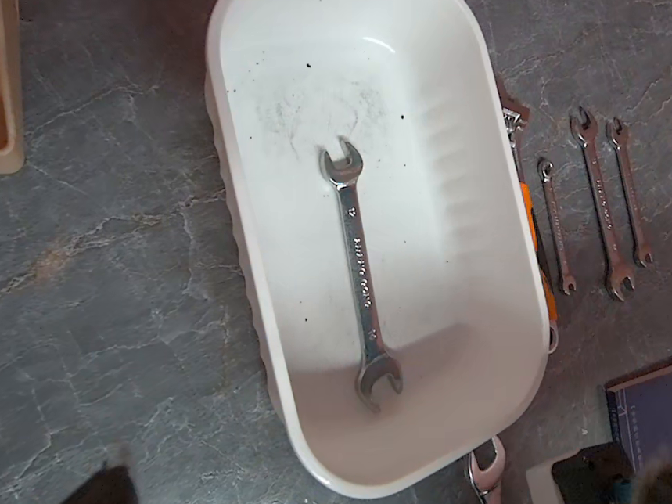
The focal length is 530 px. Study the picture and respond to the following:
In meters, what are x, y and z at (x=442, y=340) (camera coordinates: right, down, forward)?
(0.072, 0.053, 0.347)

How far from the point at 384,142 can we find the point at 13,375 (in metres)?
0.23

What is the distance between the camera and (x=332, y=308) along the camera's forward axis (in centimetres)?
31.9

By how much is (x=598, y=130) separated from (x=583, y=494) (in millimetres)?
285

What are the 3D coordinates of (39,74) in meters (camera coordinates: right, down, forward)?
(-0.143, -0.082, 0.266)

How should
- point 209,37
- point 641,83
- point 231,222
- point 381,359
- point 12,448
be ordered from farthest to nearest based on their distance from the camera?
point 641,83 > point 381,359 > point 231,222 > point 12,448 > point 209,37

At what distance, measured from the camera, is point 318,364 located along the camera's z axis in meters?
0.31

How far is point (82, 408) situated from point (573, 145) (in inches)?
14.93

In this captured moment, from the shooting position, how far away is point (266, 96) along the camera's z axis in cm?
30.9

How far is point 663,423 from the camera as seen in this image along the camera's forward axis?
0.43 metres

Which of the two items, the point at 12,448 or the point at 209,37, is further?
the point at 12,448

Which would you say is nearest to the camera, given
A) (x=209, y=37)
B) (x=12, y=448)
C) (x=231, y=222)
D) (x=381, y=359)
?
(x=209, y=37)

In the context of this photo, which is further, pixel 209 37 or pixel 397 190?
pixel 397 190

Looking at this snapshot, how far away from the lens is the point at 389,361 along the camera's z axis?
329 millimetres

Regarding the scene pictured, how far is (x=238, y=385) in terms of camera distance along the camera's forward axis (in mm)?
299

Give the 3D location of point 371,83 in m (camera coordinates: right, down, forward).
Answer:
(0.025, -0.105, 0.338)

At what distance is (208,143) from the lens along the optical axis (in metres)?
0.30

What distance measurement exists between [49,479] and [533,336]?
254 millimetres

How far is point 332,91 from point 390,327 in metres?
0.14

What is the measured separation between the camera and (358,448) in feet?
0.96

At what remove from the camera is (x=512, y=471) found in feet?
1.22

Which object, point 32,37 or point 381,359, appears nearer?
point 32,37

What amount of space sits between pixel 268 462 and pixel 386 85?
224 mm
